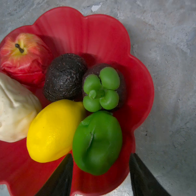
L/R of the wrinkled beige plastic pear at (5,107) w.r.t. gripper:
left
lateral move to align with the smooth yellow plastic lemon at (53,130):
5.0 centimetres to the left
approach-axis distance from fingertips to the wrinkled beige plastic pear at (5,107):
4.6 centimetres
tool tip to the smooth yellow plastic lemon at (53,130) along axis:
3.0 centimetres
